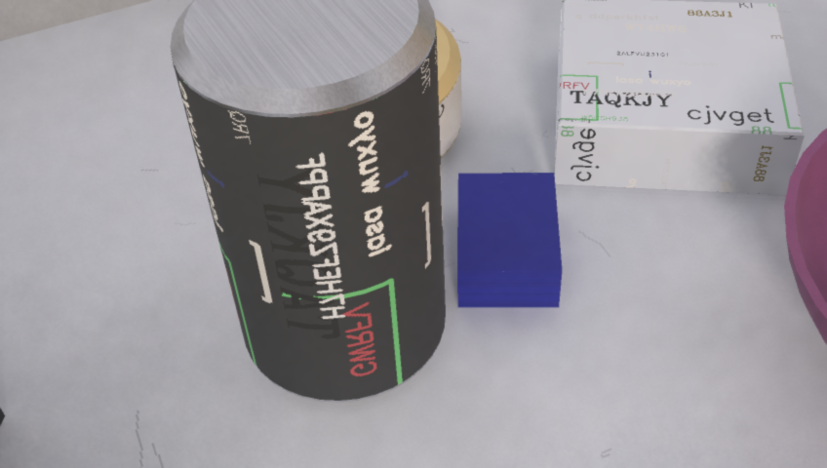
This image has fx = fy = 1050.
Do you know how wide the block located at (508, 240) is? Reply in plain English.
Answer: Somewhere near 1.3 inches.
which of the block located at (508, 240) and the can located at (322, 182) does the camera see from farther away
Reply in plain English.
Answer: The block is deeper.
What distance separates the box located at (675, 97) from the camera? Reply in plain English.
Answer: The box located at (675, 97) sits about 14.8 inches away.
